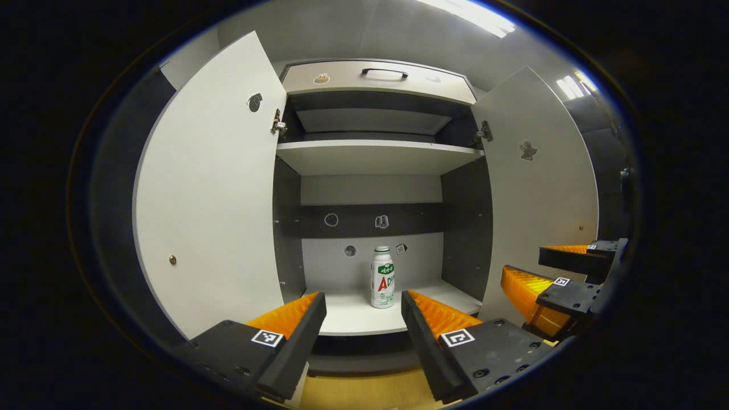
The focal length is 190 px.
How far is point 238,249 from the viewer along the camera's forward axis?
0.636 ft

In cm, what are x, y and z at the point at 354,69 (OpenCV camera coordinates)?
(-2.4, -39.7, 33.3)

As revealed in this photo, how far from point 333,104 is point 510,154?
432 millimetres

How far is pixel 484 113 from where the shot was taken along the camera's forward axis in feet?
1.018

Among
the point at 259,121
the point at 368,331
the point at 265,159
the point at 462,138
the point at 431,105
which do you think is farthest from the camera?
the point at 462,138

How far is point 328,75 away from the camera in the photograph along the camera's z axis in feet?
1.078

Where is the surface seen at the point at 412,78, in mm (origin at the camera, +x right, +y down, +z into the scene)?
(121, -367, 337)

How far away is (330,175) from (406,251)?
0.396m

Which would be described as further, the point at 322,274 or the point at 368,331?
the point at 322,274

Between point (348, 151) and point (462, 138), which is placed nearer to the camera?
point (348, 151)

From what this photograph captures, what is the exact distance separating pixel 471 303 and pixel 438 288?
16.2cm

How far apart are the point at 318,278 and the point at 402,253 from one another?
31.0cm

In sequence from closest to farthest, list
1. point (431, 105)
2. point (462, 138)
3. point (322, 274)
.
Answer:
point (431, 105)
point (462, 138)
point (322, 274)

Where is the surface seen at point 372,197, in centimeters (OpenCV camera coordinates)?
(2.7, -3.8, 60.2)

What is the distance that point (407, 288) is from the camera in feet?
1.864

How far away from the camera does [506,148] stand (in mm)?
274

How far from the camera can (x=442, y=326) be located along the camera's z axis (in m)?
0.081

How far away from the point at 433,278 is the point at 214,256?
2.201ft

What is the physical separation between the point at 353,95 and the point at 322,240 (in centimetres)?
49.7

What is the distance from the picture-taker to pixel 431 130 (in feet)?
1.832

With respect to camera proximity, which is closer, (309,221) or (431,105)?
(431,105)

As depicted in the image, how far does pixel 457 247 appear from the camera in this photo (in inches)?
20.27

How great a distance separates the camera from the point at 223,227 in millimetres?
167
